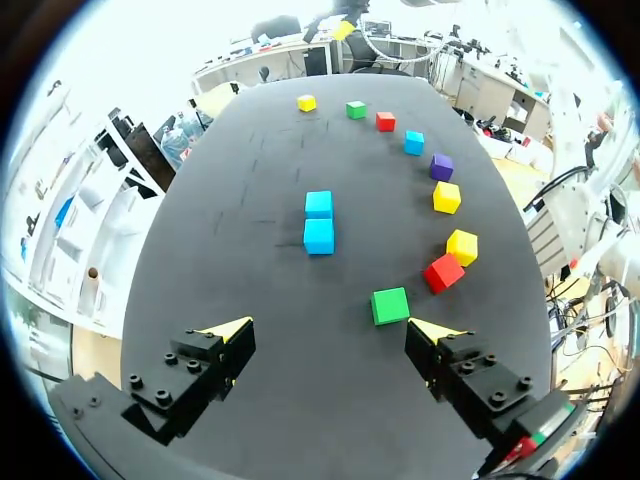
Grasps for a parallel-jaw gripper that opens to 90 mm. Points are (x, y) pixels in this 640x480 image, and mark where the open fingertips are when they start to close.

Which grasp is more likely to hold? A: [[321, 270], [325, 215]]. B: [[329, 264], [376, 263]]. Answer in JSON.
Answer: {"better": "A", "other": "misses"}

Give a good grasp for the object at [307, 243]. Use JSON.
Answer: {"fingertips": [[298, 242], [343, 240]]}

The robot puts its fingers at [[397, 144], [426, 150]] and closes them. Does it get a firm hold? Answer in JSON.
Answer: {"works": true}

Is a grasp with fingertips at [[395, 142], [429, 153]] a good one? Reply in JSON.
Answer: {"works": true}

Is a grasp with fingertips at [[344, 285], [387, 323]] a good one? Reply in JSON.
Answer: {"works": false, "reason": "finger_hits_object"}

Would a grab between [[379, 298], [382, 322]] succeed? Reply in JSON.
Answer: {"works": false, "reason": "too_narrow"}

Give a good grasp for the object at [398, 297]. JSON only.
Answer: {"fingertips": [[362, 313], [411, 304]]}

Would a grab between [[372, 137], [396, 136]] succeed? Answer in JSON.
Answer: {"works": false, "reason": "misses"}

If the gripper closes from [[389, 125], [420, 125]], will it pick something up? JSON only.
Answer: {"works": false, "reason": "finger_hits_object"}

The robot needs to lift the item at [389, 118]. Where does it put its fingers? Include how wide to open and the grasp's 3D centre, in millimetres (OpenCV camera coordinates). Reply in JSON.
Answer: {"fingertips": [[371, 125], [397, 125]], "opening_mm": 52, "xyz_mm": [109, -235, 357]}

